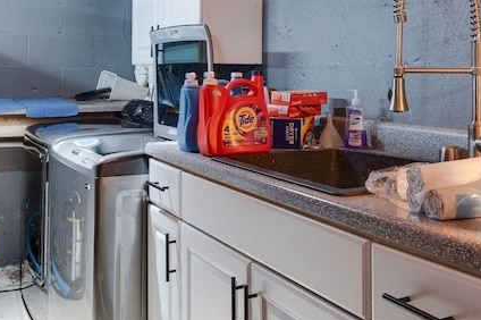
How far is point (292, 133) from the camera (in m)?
2.090
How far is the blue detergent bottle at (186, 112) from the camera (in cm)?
195.6
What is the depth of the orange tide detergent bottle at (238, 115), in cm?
190.8
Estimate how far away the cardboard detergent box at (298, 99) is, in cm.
212.1
